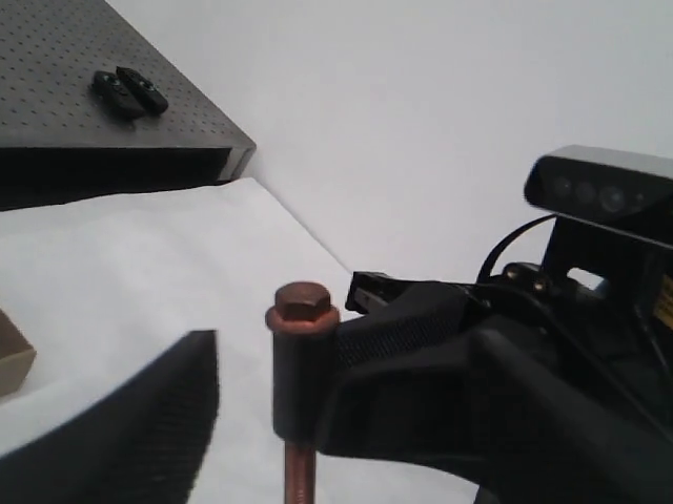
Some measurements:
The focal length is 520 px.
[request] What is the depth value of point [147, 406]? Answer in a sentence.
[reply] Point [147, 406] lies at roughly 8.3 cm from the camera.
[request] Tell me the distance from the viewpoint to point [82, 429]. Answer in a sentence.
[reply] Along the camera's viewing axis, point [82, 429] is 7.7 cm out.
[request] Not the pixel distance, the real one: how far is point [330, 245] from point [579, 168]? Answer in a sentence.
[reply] Point [330, 245] and point [579, 168] sit about 70.0 cm from each other.
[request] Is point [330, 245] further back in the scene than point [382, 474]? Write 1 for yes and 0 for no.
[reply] 1
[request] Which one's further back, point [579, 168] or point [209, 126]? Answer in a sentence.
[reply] Out of point [579, 168] and point [209, 126], the one further from the camera is point [209, 126].
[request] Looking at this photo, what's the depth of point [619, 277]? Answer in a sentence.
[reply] From where the picture was taken, point [619, 277] is about 19.8 cm away.
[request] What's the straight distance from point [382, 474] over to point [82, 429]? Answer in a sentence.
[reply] As the crow flies, point [382, 474] to point [82, 429] is 56.0 cm.
